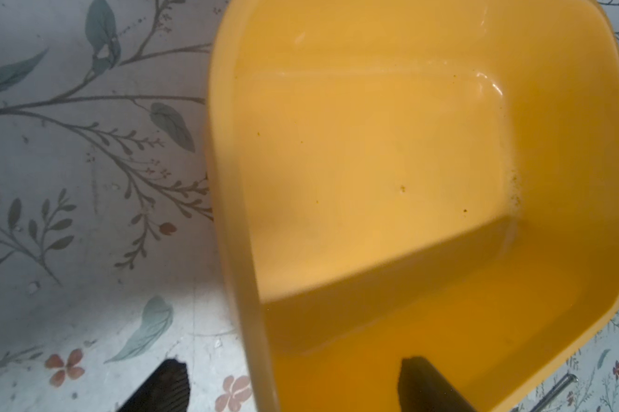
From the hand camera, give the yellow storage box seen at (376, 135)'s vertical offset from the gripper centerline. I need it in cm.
3.8 cm up

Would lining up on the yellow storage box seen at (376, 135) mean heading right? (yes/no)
yes

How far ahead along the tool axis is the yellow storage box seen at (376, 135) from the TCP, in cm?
10.7 cm

